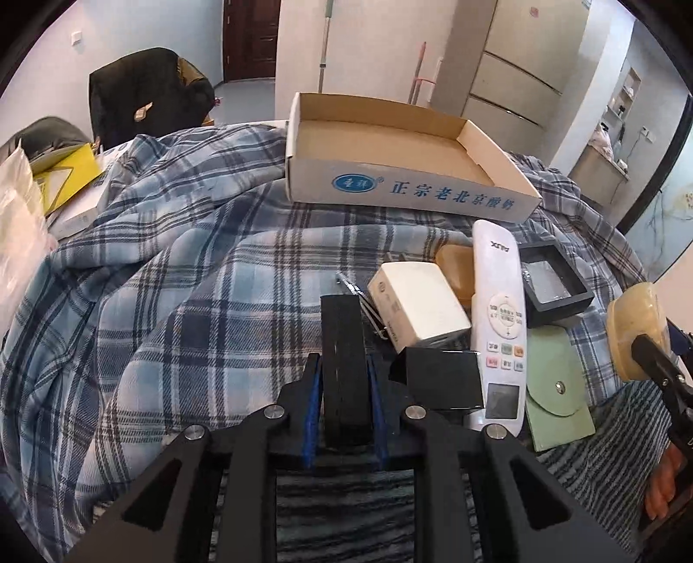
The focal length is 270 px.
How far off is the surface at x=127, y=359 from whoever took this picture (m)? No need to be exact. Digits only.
0.11
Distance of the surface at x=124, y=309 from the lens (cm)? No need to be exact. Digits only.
12
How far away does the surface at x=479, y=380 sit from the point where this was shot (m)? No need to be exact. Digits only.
0.11
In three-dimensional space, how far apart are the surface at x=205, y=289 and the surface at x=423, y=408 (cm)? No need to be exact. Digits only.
13
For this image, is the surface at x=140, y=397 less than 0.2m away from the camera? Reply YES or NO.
YES
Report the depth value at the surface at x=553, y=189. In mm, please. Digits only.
273
